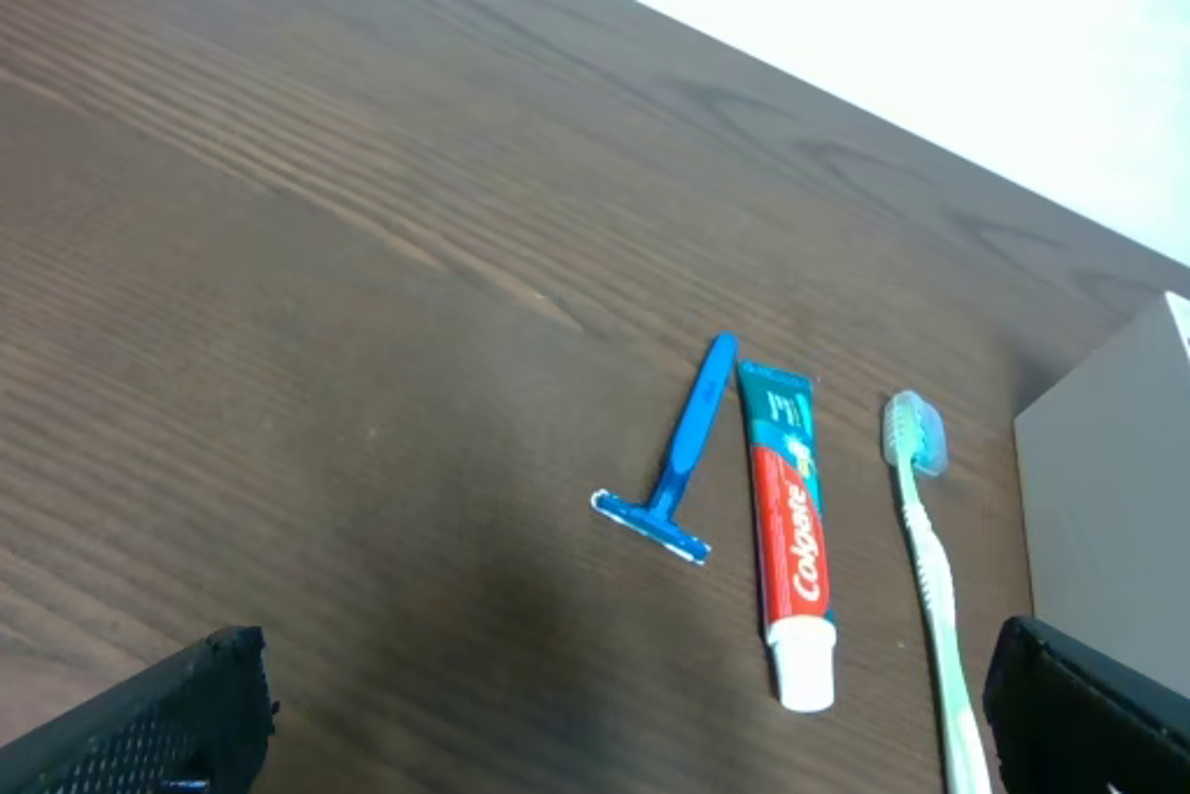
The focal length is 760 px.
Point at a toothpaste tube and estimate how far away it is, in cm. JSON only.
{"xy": [776, 392], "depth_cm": 31.6}
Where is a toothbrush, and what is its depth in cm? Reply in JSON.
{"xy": [916, 450], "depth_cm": 32.4}
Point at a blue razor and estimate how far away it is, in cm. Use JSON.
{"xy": [646, 520], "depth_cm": 26.1}
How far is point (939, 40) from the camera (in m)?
0.525
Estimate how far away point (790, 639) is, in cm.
24.4
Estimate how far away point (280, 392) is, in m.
0.251
